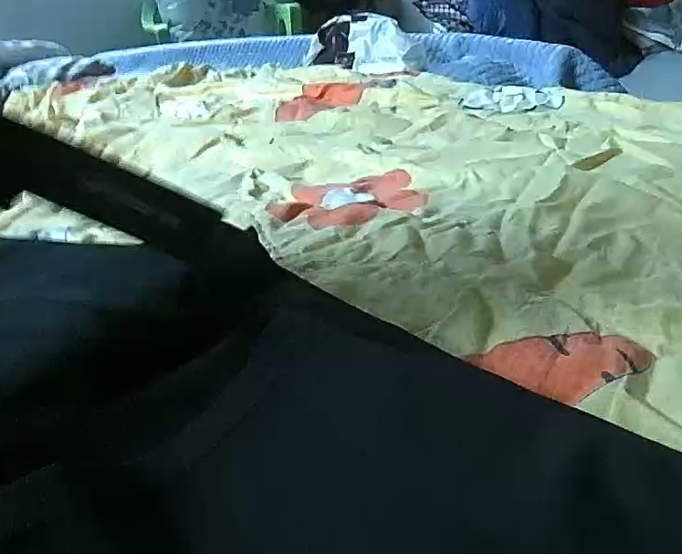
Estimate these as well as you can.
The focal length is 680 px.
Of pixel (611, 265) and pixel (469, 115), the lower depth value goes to pixel (611, 265).
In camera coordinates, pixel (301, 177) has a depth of 44.4 cm.
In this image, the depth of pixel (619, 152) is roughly 43.2 cm.
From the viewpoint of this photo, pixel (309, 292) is 26.8 cm away.
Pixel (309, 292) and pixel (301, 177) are 19.1 cm apart.
